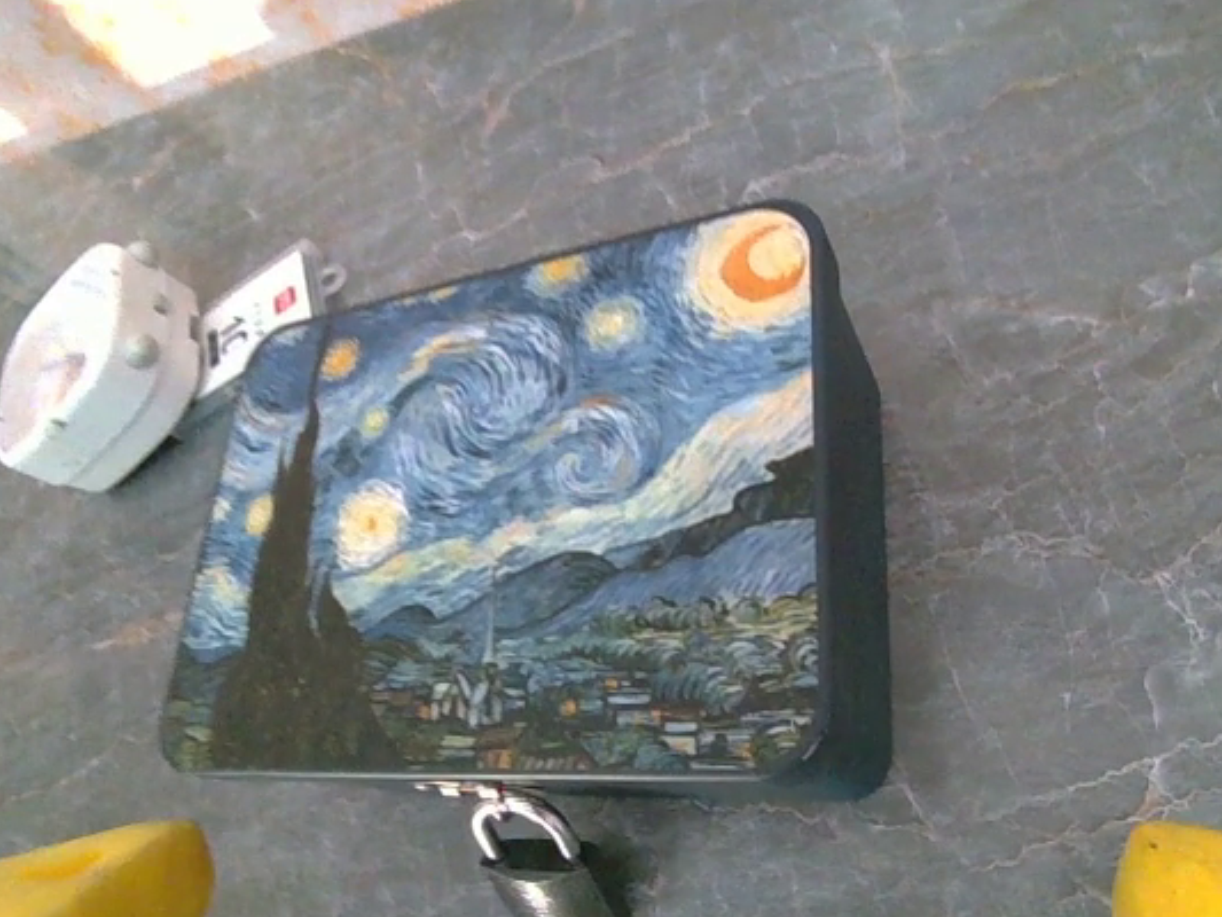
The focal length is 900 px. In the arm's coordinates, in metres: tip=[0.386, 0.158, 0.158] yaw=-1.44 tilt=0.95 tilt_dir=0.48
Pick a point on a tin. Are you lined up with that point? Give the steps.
Tin: at (539, 514)
Spot straight below the gripper: (920, 899)
Error right in the image: about -0.060 m
Error up in the image: about 0.078 m
Image right, in the arm's axes = (cos(yaw), sin(yaw)) = (cos(-1.44), sin(-1.44)) = (0.130, -0.991)
Image up, in the arm's axes = (-sin(yaw), cos(yaw)) = (0.991, 0.130)
Move = error right * image right + error up * image up = -0.060 * (0.130, -0.991) + 0.078 * (0.991, 0.130) = (0.069, 0.070) m
Goal = tip + move = (0.386, 0.158) + (0.069, 0.070) = (0.455, 0.228) m
Length of the move = sqrt(0.069^2 + 0.070^2) = 0.098 m
Lined up (within 0.02 m)? 0.098 >= 0.02, so no
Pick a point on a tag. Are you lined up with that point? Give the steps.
Tag: at (264, 308)
Spot straight below the gripper: (920, 899)
Error right in the image: about -0.244 m
Error up in the image: about 0.234 m
Image right, in the arm's axes = (cos(yaw), sin(yaw)) = (cos(-1.44), sin(-1.44)) = (0.130, -0.991)
Image up, in the arm's axes = (-sin(yaw), cos(yaw)) = (0.991, 0.130)
Move = error right * image right + error up * image up = -0.244 * (0.130, -0.991) + 0.234 * (0.991, 0.130) = (0.200, 0.272) m
Goal = tip + move = (0.386, 0.158) + (0.200, 0.272) = (0.586, 0.430) m
Length of the move = sqrt(0.200^2 + 0.272^2) = 0.338 m
Lined up (within 0.02 m)? 0.338 >= 0.02, so no
